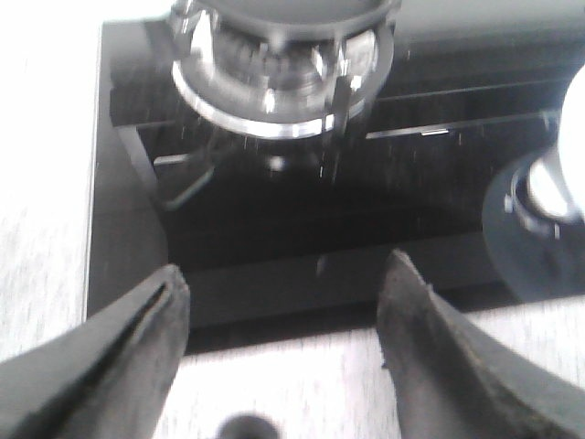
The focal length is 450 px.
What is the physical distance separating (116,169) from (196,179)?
0.193ft

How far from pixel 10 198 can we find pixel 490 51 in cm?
39.5

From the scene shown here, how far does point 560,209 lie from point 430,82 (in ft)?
0.466

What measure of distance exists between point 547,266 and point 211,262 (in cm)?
21.9

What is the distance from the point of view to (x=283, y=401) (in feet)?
0.831

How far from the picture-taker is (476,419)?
0.071m

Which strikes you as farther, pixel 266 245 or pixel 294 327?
pixel 266 245

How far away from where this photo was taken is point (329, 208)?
0.312 meters

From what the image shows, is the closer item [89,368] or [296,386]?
[89,368]

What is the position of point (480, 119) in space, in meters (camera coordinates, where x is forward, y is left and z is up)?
(0.354, -0.147, 0.063)

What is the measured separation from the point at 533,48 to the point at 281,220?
273mm

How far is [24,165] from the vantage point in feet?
1.072

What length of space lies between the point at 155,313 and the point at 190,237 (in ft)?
0.695

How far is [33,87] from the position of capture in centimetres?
36.4

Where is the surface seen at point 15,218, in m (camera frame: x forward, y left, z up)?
(0.306, 0.188, -0.013)

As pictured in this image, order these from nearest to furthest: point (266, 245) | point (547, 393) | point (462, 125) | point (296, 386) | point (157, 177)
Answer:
point (547, 393), point (296, 386), point (266, 245), point (157, 177), point (462, 125)

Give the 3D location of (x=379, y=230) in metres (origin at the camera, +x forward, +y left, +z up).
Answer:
(0.305, -0.059, -0.021)

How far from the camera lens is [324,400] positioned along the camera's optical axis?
0.255 metres

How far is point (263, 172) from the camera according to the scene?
12.81 inches

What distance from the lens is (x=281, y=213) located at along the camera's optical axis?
309mm

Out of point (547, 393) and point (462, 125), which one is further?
point (462, 125)

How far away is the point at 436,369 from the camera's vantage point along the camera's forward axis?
85 millimetres

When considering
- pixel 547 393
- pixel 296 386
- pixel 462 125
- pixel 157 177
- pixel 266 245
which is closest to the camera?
pixel 547 393
